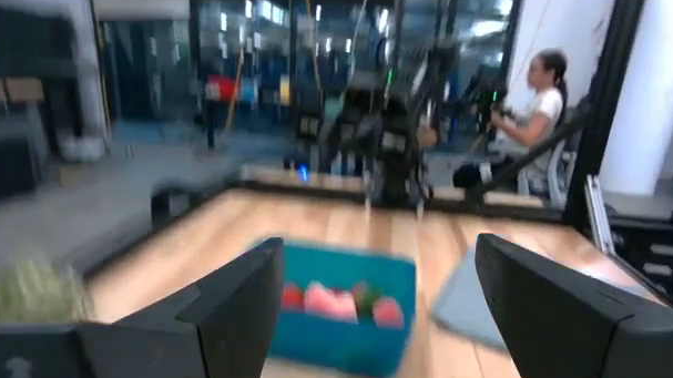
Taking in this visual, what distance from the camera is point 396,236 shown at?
62.0cm

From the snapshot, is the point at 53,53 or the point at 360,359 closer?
the point at 360,359

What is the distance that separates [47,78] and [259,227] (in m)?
4.163

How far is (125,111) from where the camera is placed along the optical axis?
466.3cm

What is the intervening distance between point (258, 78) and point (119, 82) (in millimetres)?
1809

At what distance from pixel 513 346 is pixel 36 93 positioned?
431.9cm

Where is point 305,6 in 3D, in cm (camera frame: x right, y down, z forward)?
(-35.4, -210.3, 411.9)

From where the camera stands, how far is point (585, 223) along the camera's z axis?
692mm

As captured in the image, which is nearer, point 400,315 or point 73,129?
point 400,315

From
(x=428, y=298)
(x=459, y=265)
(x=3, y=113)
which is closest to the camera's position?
(x=428, y=298)

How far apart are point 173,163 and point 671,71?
510.8 cm

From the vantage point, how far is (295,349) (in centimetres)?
32.3

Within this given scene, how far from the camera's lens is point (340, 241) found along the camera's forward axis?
1.945ft

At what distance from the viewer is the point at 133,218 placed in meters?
2.629

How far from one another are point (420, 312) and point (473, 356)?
0.264ft

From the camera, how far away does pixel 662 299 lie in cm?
46.9

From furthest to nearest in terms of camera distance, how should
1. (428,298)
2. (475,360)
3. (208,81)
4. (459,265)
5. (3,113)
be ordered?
(208,81)
(3,113)
(459,265)
(428,298)
(475,360)

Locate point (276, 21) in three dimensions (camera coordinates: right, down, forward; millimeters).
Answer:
(-695, -1952, 4190)

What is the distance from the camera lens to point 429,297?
0.449 meters

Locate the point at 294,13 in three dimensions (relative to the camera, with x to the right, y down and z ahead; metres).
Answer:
(-0.485, -2.029, 4.154)

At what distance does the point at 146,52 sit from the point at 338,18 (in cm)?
238.4

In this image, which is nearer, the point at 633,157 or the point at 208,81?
the point at 633,157

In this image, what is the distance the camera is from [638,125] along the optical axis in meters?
3.508
